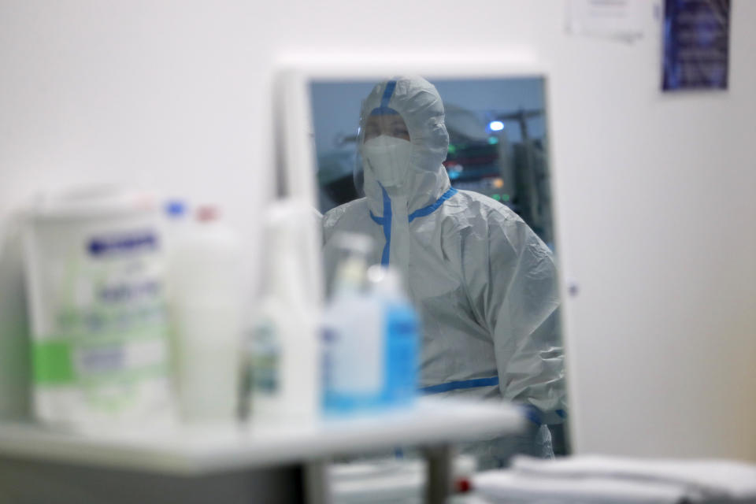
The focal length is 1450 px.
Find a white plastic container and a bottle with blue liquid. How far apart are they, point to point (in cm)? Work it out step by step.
White plastic container: at (98, 309), depth ≈ 163.7 cm
Bottle with blue liquid: at (367, 337), depth ≈ 166.6 cm
Offset in the image plane ≈ 30.6 cm
Depth offset = 166.6 − 163.7 = 2.9 cm
Total distance = √(offset in the image plane² + depth offset²) = √(30.6² + 2.9²) = 30.7 cm
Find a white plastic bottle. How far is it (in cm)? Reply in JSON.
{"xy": [287, 321], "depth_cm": 164.7}
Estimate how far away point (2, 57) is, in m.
1.772
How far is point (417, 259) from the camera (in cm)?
199.0
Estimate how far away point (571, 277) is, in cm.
211.8
